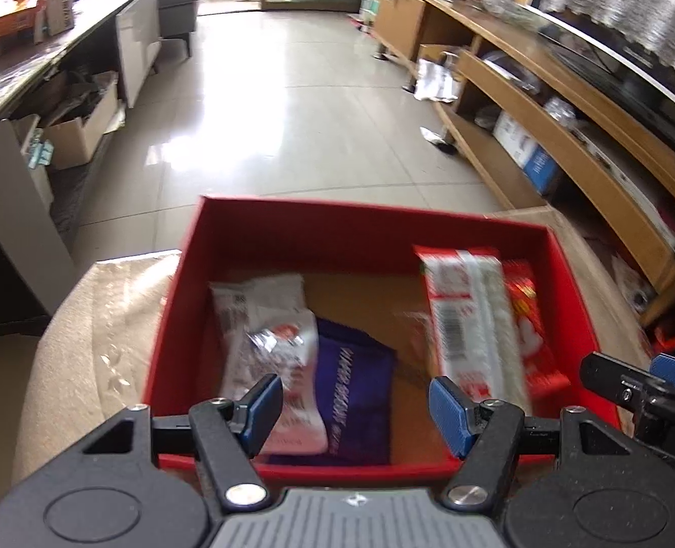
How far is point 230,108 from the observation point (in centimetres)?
101.7

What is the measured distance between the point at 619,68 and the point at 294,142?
0.864 meters

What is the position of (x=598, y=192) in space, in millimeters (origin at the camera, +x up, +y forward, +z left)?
(132, 470, -398)

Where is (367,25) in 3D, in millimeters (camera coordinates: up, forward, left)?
(1358, 1727, -146)

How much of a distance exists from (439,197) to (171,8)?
124.4cm

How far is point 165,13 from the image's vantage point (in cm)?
107.7

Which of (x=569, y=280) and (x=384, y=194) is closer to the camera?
(x=569, y=280)

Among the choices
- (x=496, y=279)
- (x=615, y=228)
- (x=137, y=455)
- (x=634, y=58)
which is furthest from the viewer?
(x=634, y=58)

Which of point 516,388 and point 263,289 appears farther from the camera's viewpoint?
point 263,289

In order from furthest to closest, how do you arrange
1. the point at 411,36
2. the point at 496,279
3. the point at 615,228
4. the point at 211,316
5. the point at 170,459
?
the point at 411,36, the point at 615,228, the point at 211,316, the point at 496,279, the point at 170,459

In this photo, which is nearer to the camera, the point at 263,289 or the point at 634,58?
the point at 263,289

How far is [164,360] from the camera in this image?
0.605ft

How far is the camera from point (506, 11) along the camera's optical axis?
81.3cm

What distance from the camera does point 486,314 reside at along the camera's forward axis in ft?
0.694

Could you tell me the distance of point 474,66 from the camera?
2.356 ft

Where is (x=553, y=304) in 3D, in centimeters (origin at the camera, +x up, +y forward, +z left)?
(-2.2, 26.2, -17.0)

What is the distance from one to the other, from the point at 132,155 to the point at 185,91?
1.314 feet

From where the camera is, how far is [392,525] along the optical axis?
1.97 inches

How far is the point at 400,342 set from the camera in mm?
273

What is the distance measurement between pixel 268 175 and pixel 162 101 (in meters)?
0.567

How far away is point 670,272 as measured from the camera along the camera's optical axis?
1.166 feet

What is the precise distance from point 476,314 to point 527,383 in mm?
54

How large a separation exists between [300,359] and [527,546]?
0.614ft
